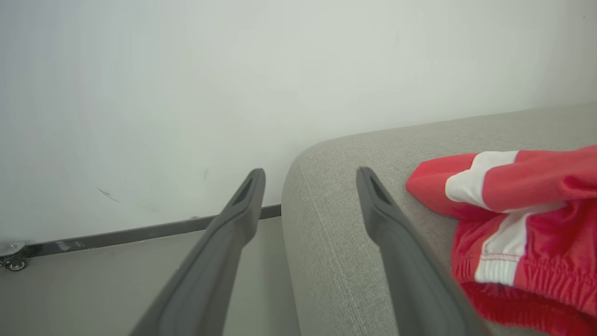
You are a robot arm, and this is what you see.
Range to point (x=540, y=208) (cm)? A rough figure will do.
14

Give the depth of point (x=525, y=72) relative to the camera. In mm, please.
672

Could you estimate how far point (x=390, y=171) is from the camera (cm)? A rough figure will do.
32

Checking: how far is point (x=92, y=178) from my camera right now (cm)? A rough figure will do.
63

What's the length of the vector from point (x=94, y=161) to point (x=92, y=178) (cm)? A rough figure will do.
6

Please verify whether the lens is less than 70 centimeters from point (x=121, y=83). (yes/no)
Yes.

